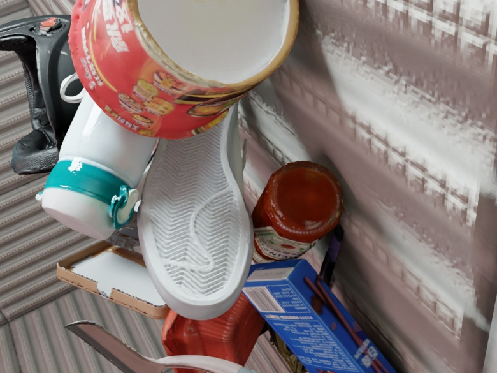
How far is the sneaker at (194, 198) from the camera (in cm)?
49.5
